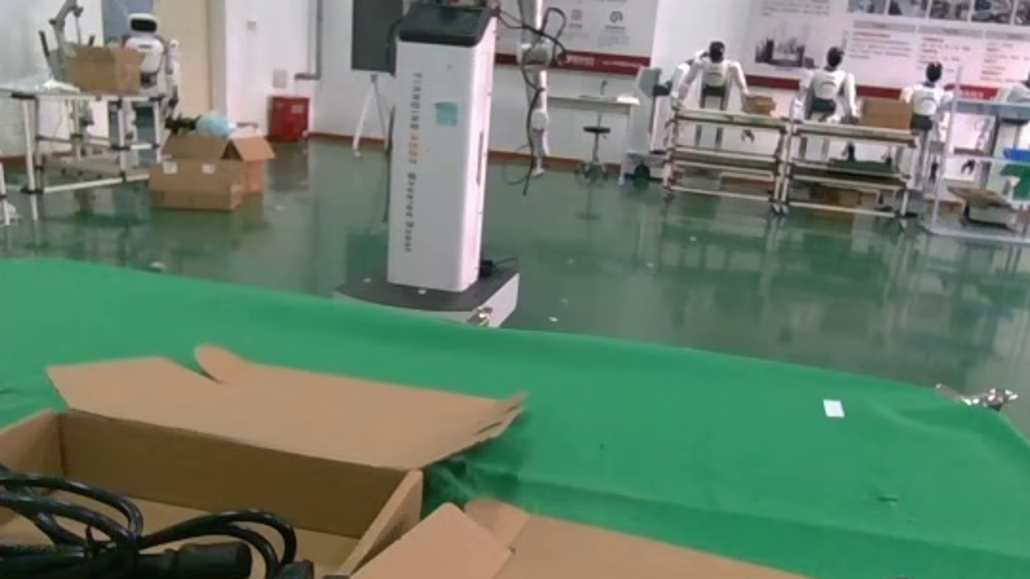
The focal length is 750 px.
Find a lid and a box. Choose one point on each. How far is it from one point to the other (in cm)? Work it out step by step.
Lid: at (327, 415), depth ~ 57.8 cm
Box: at (98, 69), depth ~ 478.8 cm
Offset in the image plane ~ 316.7 cm
Depth offset = 478.8 - 57.8 = 421.0 cm
Distance = sqrt(offset in the image plane**2 + depth offset**2) = sqrt(316.7**2 + 421.0**2) = 526.8 cm
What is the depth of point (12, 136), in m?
4.55
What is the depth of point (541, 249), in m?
4.38
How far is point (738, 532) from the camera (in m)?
0.50
